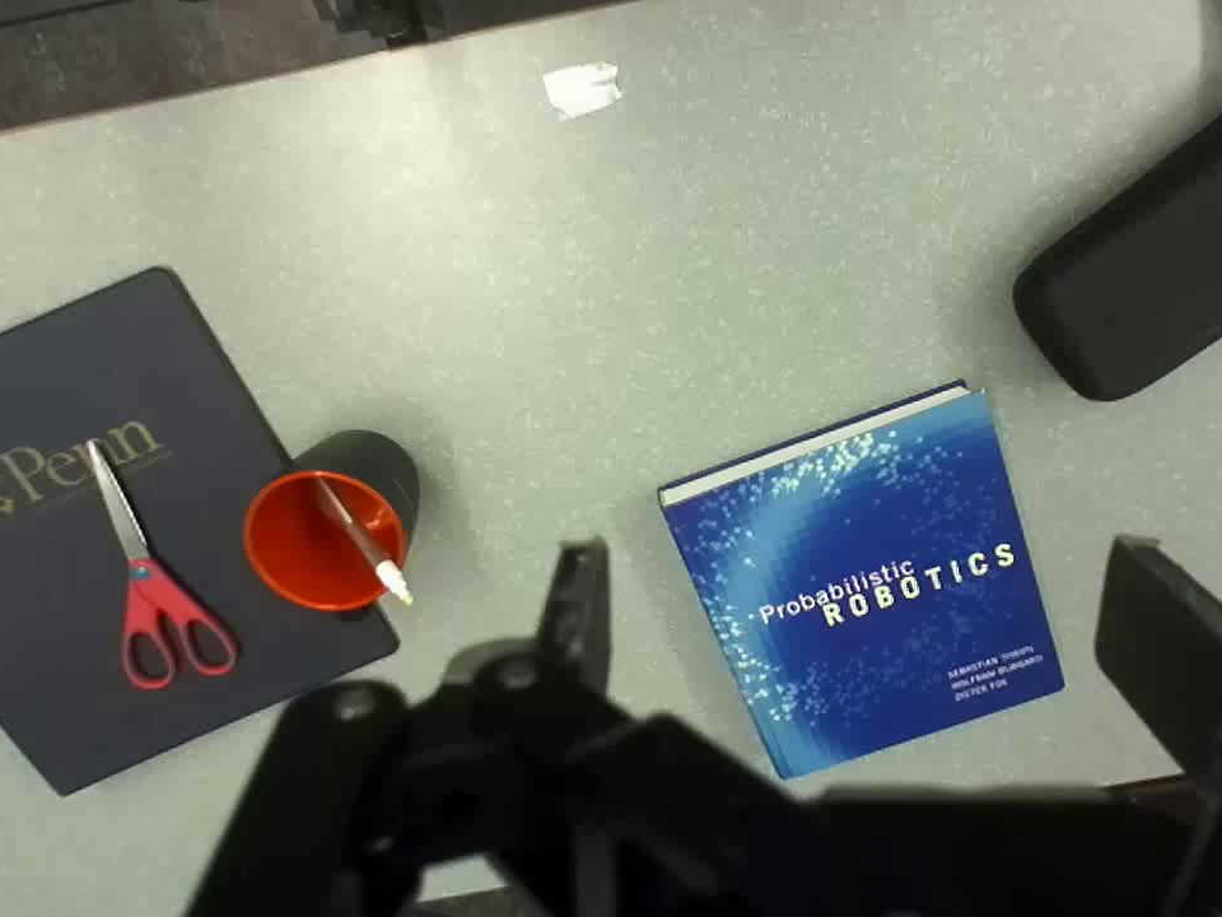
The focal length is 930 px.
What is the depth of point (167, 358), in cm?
56.5
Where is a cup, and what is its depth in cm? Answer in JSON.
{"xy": [307, 562], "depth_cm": 56.8}
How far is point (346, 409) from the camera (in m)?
0.59
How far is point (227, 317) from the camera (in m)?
0.56
